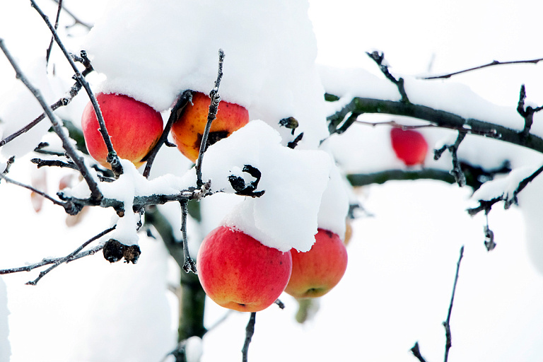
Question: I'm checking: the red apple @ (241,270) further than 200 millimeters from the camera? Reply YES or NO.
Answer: YES

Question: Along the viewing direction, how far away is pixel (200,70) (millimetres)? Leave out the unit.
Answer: 422

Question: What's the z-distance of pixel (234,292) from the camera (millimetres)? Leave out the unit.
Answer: 421

